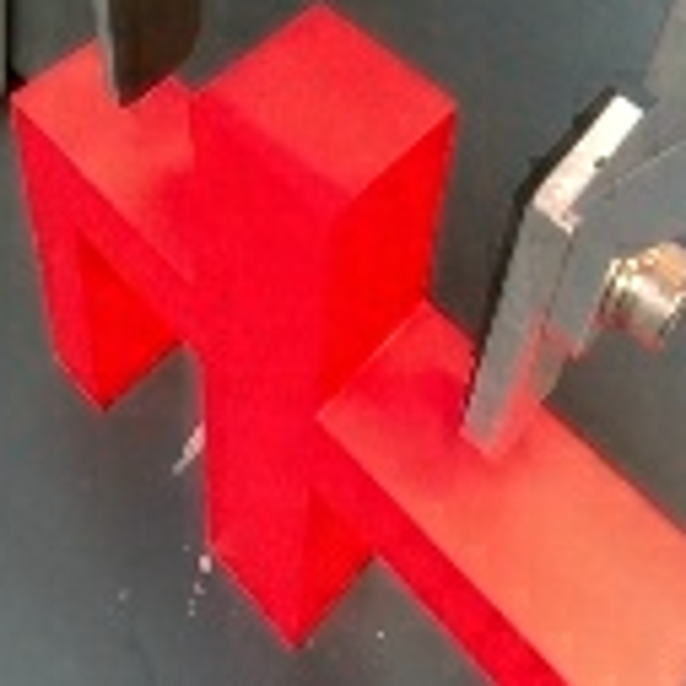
Estimate depth: point column 116, row 483. A rough figure will do.
22 cm.
Estimate depth: point column 315, row 234. A rough figure will do.
13 cm.
Estimate depth: point column 424, row 510. A rough figure will do.
14 cm.
Estimate depth: point column 251, row 472. A rough figure will do.
17 cm.
